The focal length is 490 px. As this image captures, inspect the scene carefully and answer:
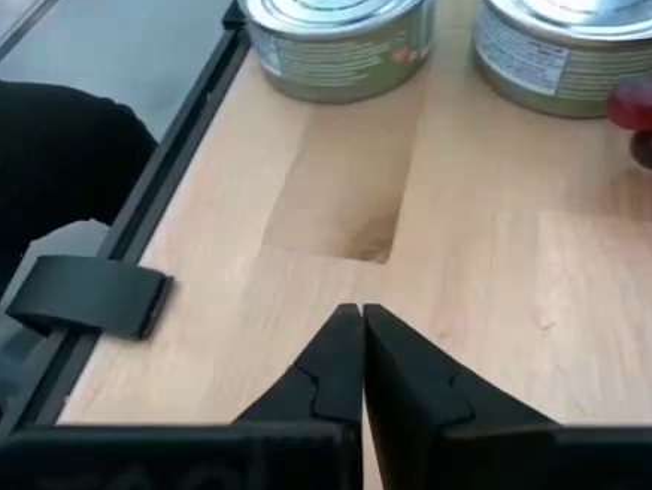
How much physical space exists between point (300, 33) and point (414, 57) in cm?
5.1

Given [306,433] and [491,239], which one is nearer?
[306,433]

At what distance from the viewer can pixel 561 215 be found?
0.168 m

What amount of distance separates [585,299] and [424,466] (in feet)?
0.358

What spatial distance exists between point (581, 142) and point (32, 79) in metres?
1.863

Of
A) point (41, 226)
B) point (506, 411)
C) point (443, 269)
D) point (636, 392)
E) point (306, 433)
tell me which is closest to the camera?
point (306, 433)

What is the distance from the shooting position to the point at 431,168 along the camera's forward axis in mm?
187

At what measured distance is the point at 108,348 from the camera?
16.3 centimetres

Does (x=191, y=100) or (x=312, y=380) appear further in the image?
(x=191, y=100)

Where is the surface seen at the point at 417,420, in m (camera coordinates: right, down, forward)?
(0.012, 0.024, 0.067)

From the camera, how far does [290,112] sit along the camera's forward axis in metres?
0.213

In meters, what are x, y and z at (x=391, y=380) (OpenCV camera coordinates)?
(0.010, 0.022, 0.079)

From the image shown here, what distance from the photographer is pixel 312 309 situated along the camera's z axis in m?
0.162

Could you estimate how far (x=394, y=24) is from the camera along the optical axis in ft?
0.617

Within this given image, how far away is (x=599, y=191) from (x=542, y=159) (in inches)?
0.89

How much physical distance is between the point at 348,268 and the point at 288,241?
0.98 inches

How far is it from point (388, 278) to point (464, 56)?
0.116 metres

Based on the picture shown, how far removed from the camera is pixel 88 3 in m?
1.821

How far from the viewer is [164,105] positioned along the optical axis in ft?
4.752

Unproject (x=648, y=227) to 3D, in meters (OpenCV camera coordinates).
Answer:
(0.105, -0.006, 0.161)

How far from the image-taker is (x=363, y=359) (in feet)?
0.277

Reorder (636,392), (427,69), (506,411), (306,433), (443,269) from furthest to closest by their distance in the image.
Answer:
(427,69)
(443,269)
(636,392)
(506,411)
(306,433)

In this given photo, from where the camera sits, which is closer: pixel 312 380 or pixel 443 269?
pixel 312 380
